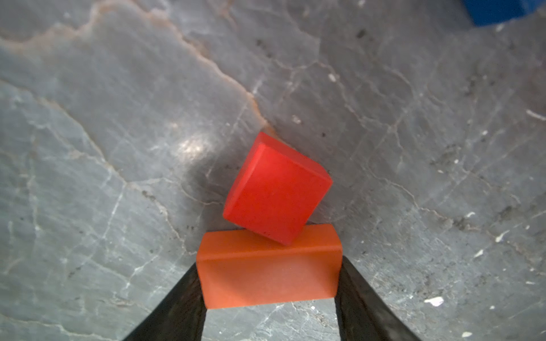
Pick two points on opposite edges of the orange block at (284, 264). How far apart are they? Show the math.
Real span ≈ 6.0 cm
Endpoints: (197, 271), (341, 261)
Apparent span = sqrt((341 - 197)^2 + (271 - 261)^2) = 144 px
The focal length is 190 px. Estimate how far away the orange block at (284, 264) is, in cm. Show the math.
Distance from the camera = focal length * real span / apparent span = 190 * 6.0 / 144 = 7.9 cm
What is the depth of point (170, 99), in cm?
6.8
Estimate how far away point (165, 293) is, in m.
0.101
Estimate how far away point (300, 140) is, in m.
0.077
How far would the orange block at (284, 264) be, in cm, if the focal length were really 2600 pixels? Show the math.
Distance from the camera = focal length * real span / apparent span = 2600 * 6.0 / 144 = 108.3 cm
